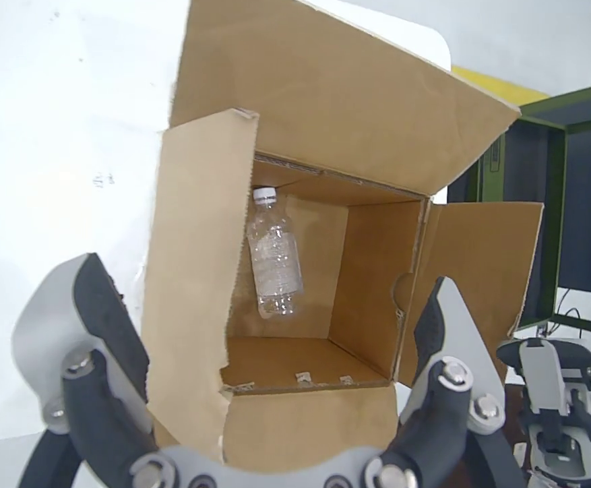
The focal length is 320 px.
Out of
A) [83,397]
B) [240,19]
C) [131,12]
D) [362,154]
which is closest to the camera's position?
[83,397]

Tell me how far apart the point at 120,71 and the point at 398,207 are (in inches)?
15.33

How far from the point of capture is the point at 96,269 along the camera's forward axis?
0.324 ft

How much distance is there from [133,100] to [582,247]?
1384 millimetres

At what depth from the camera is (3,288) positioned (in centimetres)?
34.0

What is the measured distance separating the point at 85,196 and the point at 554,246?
1.387 m

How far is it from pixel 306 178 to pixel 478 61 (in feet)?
5.308

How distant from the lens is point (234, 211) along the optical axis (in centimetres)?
18.8

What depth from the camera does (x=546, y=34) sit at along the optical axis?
1.766 m

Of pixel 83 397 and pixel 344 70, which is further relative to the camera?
pixel 344 70

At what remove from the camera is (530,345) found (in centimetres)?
22.1

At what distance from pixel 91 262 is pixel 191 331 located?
0.383ft

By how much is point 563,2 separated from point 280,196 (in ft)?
8.119

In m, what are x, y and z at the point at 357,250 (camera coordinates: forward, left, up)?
(0.495, -0.094, -0.010)

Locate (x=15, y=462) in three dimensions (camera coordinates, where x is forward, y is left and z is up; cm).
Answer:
(79.8, 81.4, -63.3)

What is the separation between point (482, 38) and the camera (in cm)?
152.9

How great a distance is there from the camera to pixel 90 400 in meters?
0.067

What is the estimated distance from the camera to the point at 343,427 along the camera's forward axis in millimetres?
334

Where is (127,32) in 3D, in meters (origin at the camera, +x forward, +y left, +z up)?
(0.381, 0.204, 0.259)

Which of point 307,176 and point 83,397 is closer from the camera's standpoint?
point 83,397

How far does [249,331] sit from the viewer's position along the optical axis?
0.465m

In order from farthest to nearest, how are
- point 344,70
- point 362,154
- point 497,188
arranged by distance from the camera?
point 497,188, point 362,154, point 344,70

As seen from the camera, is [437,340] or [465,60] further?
[465,60]
